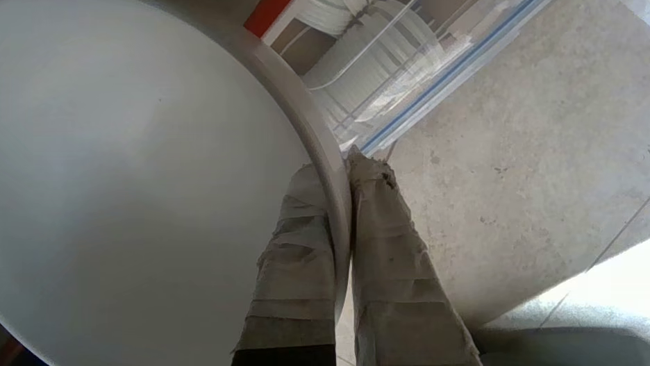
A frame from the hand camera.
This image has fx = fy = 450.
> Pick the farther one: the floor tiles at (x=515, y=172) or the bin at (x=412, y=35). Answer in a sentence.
Of the floor tiles at (x=515, y=172) and the bin at (x=412, y=35), the more distant from the viewpoint is the floor tiles.
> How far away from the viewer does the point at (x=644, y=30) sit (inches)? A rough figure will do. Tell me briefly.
The depth of the point at (x=644, y=30) is 22 inches.
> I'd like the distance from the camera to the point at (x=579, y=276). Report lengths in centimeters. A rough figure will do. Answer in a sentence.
The range from the camera to the point at (x=579, y=276) is 68 centimeters.
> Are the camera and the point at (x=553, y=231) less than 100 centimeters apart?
yep
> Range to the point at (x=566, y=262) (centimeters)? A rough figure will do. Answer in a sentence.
From the viewpoint of this photo, the point at (x=566, y=262) is 68 centimeters away.
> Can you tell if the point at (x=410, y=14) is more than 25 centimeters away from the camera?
yep
